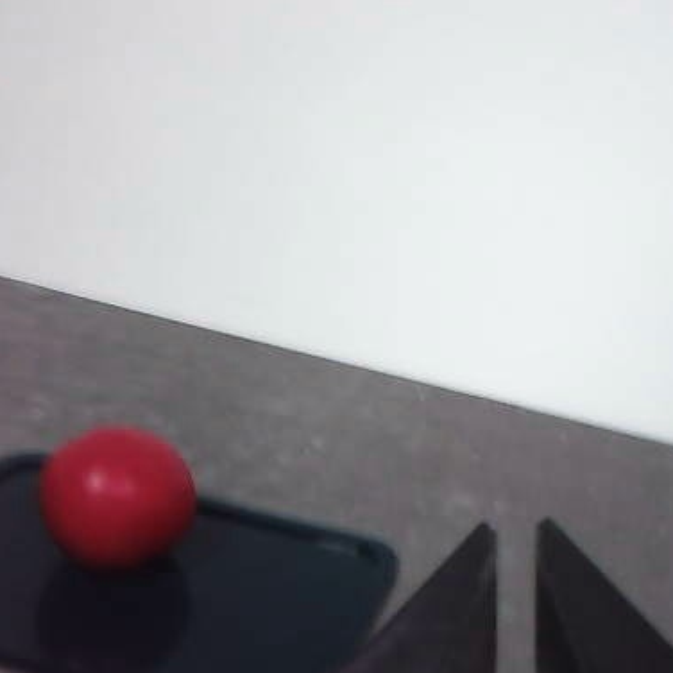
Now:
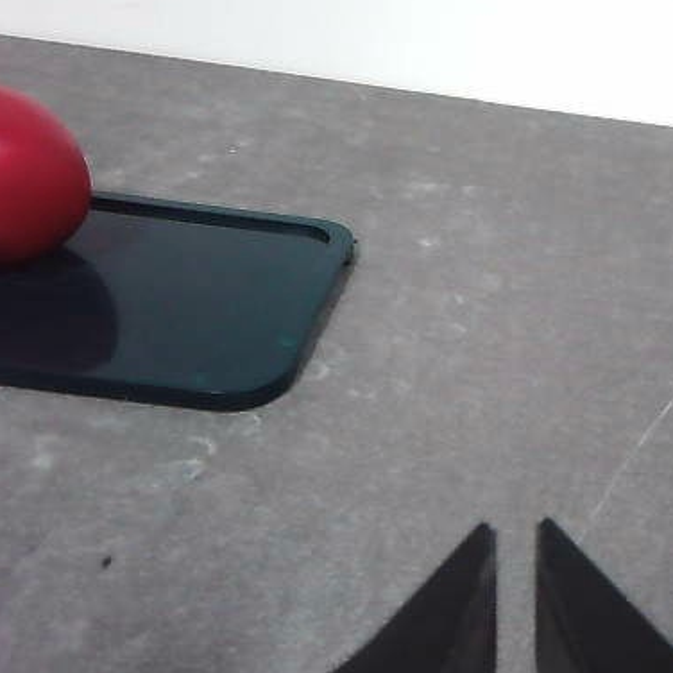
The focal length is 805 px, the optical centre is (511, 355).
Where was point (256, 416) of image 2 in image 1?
out of view
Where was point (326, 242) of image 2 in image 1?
[373, 562]
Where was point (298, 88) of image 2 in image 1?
[368, 384]
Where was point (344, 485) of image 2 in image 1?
out of view
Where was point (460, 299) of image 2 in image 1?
hidden
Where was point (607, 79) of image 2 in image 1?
[632, 401]
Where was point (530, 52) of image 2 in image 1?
[568, 373]
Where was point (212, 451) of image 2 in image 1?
out of view
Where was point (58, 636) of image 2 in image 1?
out of view
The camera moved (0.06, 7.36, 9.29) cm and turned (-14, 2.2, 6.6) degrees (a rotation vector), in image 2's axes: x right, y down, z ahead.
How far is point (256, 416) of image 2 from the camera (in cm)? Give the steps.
In image 1: out of view, so can't triangulate
Depth: about 31.5 cm
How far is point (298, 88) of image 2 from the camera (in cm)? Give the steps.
In image 1: (368, 384)
Lens distortion: small
Without the rotation = (368, 384) rotated by (14, -2.2, -6.6) degrees = (326, 203)
Disparity in y = 203 - 88 = 115 px
Pixels from centre = 203 - 355 = -152 px
Depth = (focal length * move down - pixels from centre * move ahead) / disparity = (805 * 7.36 - (-152) * 9.29) / 115 = (5924.8 - (-1412.08)) / 115 = 7336.88 / 115 = 63.8 cm
